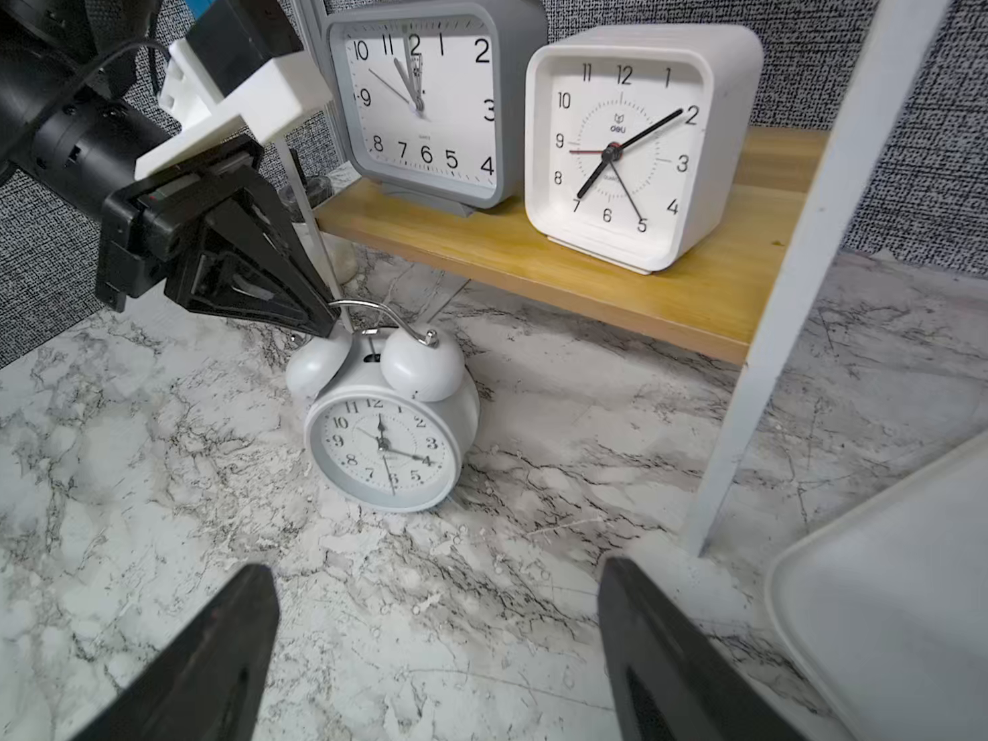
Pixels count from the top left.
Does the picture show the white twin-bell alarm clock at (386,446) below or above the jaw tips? Above
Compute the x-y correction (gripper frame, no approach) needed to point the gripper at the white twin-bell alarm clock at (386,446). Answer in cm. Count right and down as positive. [-3.5, 10.0]
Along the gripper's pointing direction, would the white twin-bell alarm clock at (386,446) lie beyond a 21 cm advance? No
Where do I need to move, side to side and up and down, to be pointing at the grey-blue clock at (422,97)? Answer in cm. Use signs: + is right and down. [-1.2, -8.6]
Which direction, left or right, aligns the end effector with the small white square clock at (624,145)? right
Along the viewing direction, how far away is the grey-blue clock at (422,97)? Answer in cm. 27.7
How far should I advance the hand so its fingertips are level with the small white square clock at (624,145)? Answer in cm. 14.9
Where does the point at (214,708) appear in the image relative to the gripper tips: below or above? Below
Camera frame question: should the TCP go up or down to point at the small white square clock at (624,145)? up
